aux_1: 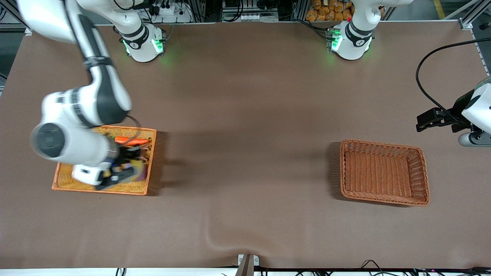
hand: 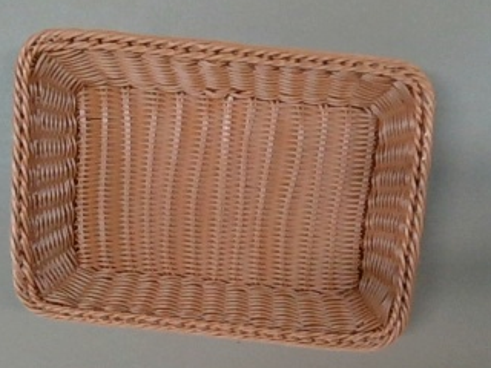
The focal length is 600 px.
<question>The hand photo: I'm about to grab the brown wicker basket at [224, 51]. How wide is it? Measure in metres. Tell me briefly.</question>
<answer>Probably around 0.244 metres.</answer>
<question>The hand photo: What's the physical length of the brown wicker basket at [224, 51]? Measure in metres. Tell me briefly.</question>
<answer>Best guess, 0.345 metres.</answer>
